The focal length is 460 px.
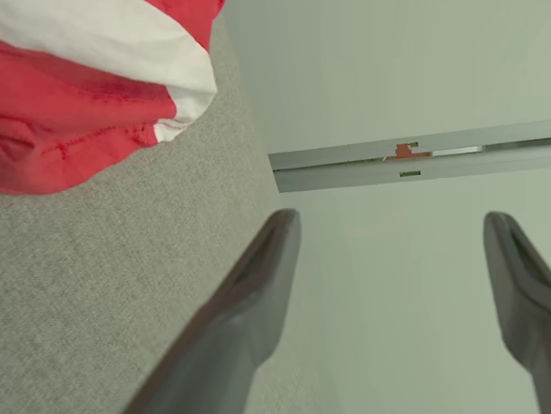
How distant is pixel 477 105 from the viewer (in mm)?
662

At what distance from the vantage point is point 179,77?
210 mm

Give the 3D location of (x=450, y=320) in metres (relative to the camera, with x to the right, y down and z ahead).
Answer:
(0.346, 0.229, 0.868)

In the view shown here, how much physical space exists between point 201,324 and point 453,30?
2.179 ft

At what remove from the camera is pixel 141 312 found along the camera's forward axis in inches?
9.72

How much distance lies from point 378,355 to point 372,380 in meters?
0.08

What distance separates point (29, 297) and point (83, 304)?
2.5 cm

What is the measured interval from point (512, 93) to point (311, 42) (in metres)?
0.32

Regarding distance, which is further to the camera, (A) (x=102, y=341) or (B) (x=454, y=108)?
(B) (x=454, y=108)

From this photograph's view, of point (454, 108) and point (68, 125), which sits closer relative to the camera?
point (68, 125)

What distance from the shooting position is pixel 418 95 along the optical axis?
0.68 metres

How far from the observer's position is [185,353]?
2.88 inches

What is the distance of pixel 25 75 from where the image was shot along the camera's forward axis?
0.16 metres

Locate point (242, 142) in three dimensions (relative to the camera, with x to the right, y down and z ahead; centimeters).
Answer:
(-2.5, -5.3, 38.9)

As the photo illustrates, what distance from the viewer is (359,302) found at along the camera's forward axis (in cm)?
90.0

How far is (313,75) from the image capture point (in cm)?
70.8

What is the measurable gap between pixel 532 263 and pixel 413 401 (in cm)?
104.6

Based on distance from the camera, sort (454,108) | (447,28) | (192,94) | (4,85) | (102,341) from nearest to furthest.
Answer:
(4,85) < (102,341) < (192,94) < (447,28) < (454,108)

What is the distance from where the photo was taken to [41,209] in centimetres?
20.2

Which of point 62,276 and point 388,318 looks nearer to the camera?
point 62,276

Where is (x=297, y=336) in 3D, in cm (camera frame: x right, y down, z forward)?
(2.3, 12.8, 46.1)

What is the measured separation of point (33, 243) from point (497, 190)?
70.0 cm

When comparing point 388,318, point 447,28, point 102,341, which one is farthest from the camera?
point 388,318
